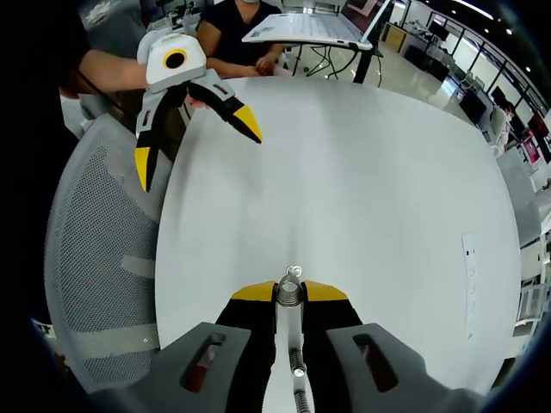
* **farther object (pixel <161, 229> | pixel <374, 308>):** pixel <161, 229>
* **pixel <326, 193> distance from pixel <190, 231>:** 0.21 m
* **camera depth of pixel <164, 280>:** 0.20 m
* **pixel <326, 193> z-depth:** 0.27 m
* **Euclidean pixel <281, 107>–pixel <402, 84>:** 3.12 m
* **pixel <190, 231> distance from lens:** 0.24 m
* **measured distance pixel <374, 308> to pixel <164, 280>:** 0.30 m
